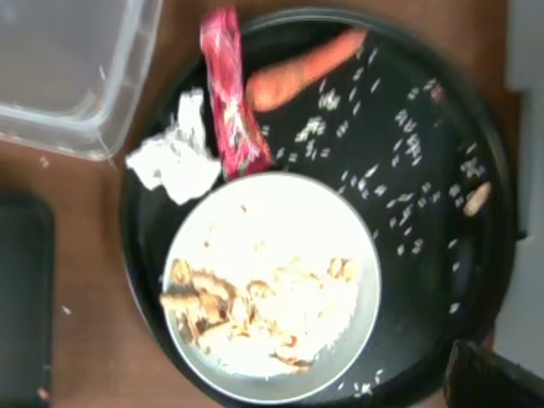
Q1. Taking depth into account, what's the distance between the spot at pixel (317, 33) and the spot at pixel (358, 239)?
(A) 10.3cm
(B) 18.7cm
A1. (B)

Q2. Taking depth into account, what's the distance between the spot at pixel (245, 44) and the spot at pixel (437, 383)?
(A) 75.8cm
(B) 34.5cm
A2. (B)

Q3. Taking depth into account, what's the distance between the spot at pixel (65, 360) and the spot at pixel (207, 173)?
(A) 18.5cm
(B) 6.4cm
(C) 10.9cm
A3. (A)

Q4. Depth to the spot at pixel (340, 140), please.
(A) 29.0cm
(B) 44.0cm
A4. (B)

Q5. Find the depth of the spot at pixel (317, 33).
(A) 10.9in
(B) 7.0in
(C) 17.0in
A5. (C)

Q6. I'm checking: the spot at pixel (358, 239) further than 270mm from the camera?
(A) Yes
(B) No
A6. (A)

